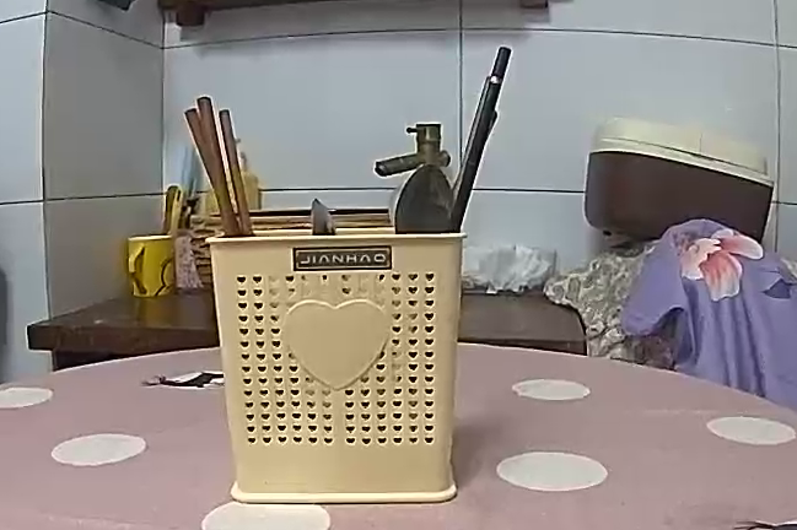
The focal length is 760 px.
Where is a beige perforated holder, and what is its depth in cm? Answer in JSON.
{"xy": [342, 331], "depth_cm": 41.3}
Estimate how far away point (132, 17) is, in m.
1.252
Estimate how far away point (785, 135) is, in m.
1.250
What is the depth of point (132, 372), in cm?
75.0
